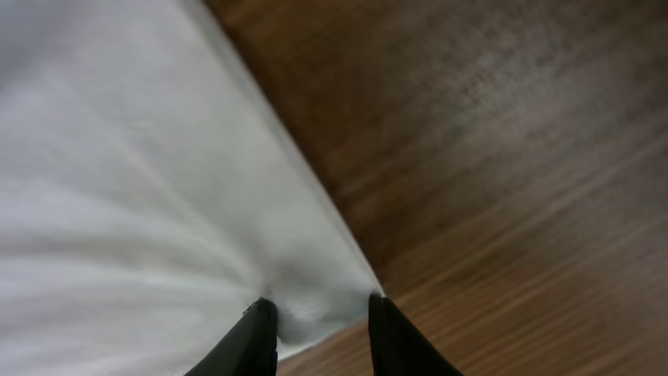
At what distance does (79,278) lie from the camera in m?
0.08

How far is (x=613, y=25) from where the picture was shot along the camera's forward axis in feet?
0.25

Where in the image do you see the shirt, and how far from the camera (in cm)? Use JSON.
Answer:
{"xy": [124, 157], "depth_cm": 7.2}

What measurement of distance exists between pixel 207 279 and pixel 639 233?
0.14 m

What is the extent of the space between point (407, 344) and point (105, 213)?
72mm

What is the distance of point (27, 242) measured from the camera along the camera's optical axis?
76 millimetres

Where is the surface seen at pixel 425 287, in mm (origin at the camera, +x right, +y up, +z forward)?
(30, -32, 108)

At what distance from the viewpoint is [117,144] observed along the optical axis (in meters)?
0.07

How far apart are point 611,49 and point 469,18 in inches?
1.51

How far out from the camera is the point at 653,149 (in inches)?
3.80

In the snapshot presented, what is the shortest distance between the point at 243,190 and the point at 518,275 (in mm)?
95

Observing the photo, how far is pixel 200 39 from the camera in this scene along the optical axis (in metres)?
0.06

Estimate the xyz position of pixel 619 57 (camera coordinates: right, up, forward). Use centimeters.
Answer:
(6.9, 3.1, 8.0)

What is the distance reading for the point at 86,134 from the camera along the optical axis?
2.69 inches

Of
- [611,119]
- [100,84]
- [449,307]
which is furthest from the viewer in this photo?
[449,307]

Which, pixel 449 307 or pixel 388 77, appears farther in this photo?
pixel 449 307

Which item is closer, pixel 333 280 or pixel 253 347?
pixel 253 347

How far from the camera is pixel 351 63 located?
0.07 m
